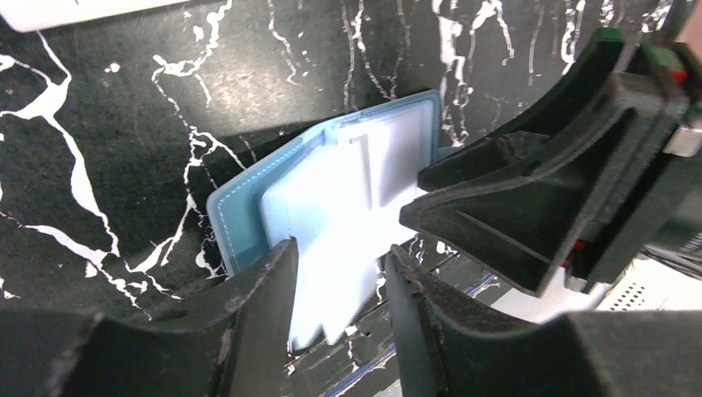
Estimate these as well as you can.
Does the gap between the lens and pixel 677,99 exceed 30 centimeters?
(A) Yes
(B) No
B

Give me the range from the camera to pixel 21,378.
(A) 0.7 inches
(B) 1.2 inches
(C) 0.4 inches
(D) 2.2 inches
B

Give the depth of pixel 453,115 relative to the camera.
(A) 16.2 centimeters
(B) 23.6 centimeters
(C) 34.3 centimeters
B

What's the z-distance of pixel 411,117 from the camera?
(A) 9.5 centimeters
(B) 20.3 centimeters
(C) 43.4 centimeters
B

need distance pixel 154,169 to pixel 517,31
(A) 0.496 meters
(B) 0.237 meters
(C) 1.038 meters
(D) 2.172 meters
B

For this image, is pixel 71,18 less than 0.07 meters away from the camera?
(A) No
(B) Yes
A

